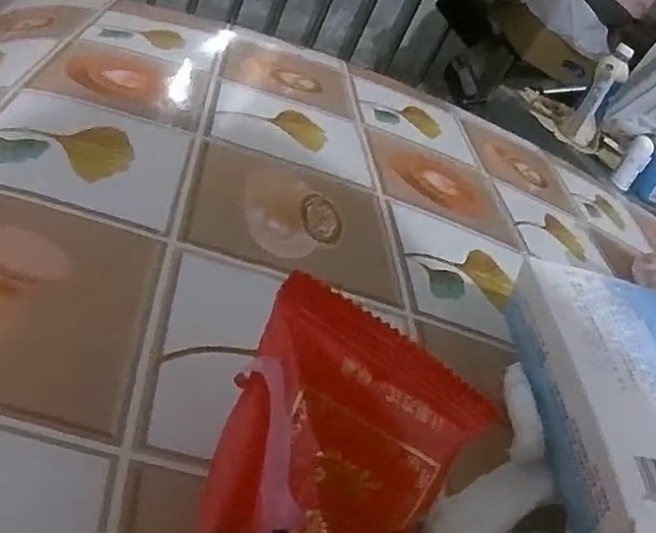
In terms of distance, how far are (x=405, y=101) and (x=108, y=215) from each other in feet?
1.076

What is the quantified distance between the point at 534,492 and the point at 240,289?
12.5cm

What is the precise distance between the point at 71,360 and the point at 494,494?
5.44 inches

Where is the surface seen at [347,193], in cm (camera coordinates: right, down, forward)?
(1.0, -3.8, 31.9)

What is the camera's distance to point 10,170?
224 millimetres

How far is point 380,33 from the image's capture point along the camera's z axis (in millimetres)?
2259

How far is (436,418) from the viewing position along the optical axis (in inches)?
5.76

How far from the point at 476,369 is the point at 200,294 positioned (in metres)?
0.117

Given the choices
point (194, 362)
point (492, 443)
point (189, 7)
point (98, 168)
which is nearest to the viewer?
point (194, 362)

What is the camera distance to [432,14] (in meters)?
2.178

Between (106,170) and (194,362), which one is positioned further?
(106,170)

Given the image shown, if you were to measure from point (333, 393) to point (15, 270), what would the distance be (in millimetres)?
117

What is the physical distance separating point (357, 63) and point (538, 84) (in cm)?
90.4

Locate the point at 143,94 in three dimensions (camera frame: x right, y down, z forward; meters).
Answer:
(-0.098, -0.100, 0.322)

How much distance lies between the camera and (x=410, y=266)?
288mm

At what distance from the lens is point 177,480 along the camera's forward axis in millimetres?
150

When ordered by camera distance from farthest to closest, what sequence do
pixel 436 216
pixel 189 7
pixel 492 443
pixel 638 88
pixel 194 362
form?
pixel 189 7 > pixel 638 88 > pixel 436 216 > pixel 492 443 > pixel 194 362

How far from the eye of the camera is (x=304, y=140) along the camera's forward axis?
352 mm

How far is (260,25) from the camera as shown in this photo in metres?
2.183

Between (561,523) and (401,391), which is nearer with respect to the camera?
(401,391)

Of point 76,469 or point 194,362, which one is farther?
point 194,362

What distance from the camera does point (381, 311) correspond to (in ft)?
0.816

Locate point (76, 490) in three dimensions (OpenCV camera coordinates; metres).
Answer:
(-0.062, 0.054, 0.134)
